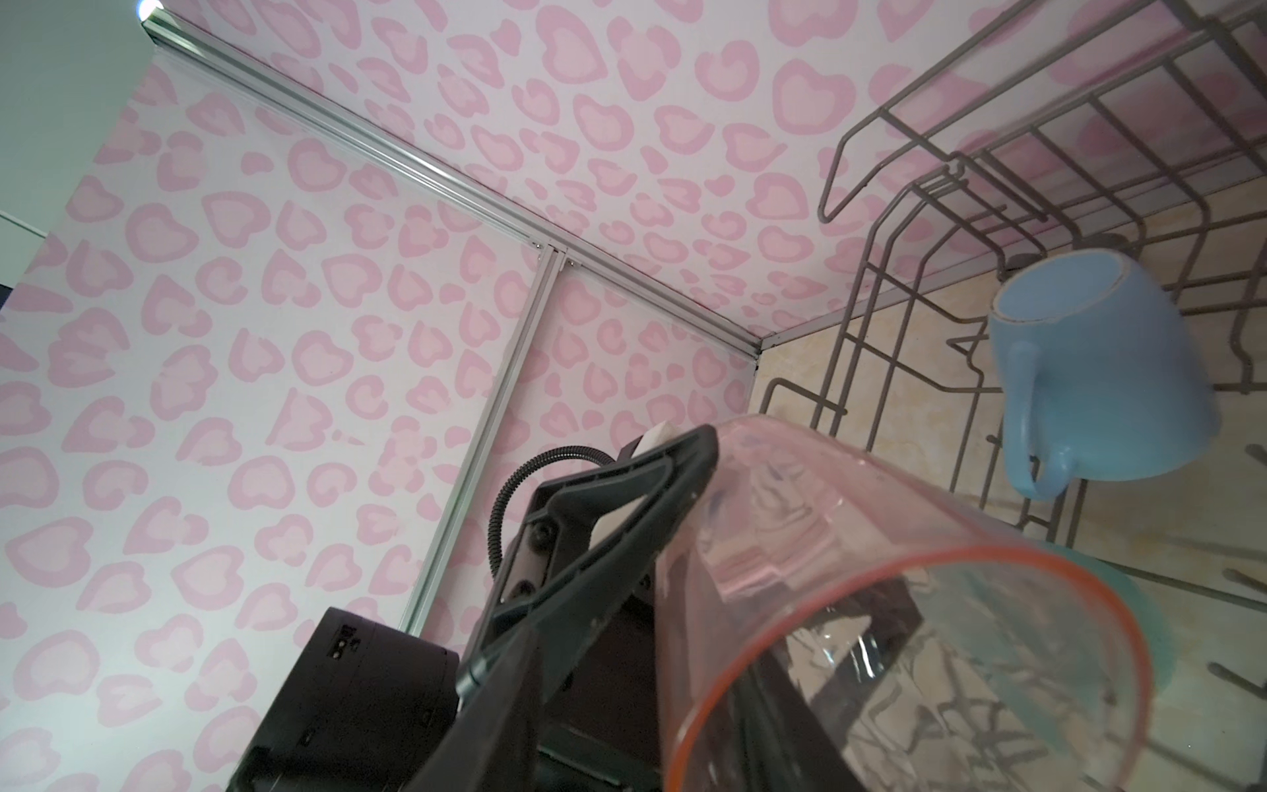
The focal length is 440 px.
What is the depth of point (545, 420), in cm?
71.5
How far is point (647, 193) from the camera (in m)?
0.578
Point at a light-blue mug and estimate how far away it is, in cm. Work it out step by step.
Pixel: (1104, 383)
Edge pixels: (1067, 253), (1122, 481)
Apparent size = √((1122 − 1067)² + (481 − 253)²) = 235 px
Real size ≈ 12.3 cm
Depth = focal length × real size / apparent size = 440 × 12.3 / 235 = 23.0 cm
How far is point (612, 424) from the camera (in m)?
0.753
